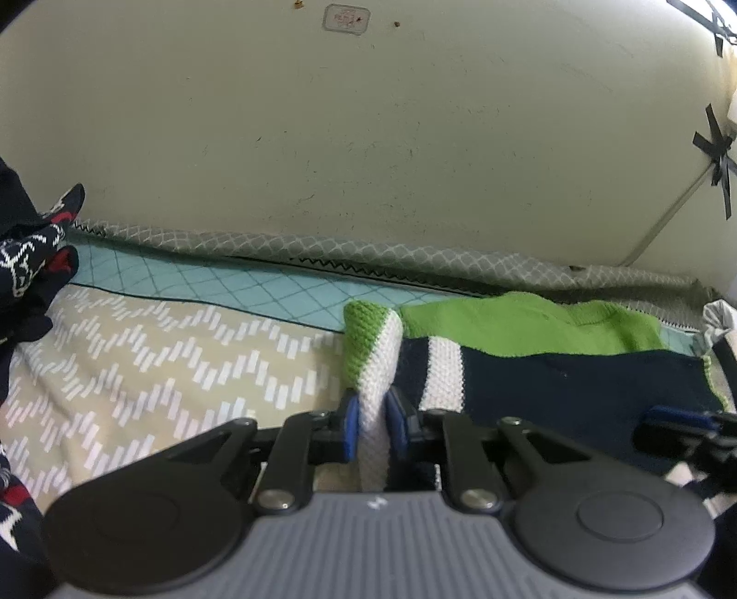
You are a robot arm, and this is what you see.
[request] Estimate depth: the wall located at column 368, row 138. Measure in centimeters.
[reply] Close to 24.7 cm.
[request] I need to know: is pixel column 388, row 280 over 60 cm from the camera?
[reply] no
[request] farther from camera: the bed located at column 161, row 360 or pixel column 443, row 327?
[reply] Pixel column 443, row 327 is further.
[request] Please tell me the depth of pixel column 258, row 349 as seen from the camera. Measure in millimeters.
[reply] 184 mm or so.
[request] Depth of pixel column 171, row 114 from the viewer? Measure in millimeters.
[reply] Depth: 214 mm.
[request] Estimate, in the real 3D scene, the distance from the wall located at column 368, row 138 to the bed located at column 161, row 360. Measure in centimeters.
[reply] My estimate is 21.5 cm.
